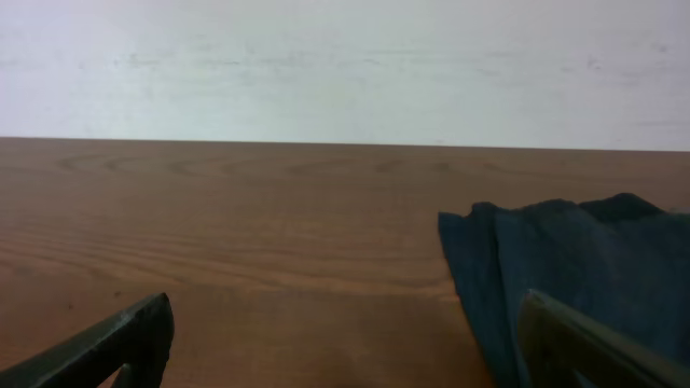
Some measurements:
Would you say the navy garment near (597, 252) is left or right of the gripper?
Right.
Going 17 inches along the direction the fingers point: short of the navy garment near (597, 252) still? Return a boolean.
False
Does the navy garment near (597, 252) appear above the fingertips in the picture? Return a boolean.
True.
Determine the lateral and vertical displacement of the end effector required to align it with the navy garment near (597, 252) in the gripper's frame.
Right by 9.7 inches, then down by 4.8 inches.
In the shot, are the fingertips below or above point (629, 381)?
Above.
